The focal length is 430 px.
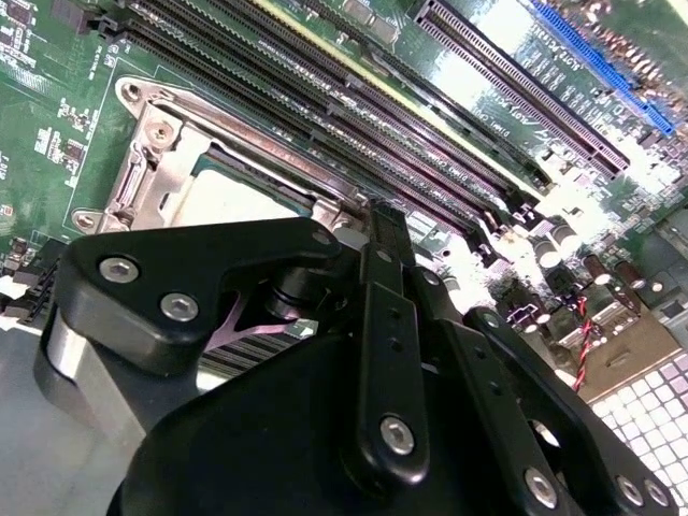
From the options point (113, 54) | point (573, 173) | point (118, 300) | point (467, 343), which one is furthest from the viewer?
point (573, 173)

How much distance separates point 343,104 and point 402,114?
0.062ft

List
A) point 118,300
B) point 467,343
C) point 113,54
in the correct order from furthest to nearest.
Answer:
1. point 113,54
2. point 467,343
3. point 118,300

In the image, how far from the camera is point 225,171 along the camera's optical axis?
141 mm

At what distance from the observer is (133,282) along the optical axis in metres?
0.073

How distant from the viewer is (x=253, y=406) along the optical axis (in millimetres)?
66

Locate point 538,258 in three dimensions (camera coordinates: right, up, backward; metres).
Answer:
(0.079, -0.002, -0.171)

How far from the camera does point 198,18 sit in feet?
0.376

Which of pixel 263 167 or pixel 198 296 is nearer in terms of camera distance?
pixel 198 296

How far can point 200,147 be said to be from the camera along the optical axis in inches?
5.32

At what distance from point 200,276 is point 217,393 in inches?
0.96

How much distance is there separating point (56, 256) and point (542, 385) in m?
0.170

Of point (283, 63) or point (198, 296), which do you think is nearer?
point (198, 296)

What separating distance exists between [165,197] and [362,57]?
8.0cm

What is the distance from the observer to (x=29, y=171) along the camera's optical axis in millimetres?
145

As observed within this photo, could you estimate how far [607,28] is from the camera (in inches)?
3.44

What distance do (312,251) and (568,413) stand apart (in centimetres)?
7.1

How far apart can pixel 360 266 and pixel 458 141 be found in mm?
56

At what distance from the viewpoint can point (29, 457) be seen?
149mm

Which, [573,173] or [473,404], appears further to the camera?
[573,173]

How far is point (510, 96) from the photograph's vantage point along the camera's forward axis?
125mm

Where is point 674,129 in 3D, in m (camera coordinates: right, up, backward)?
(0.106, 0.040, -0.134)

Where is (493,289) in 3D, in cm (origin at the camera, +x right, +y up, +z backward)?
(6.7, -1.6, -18.8)
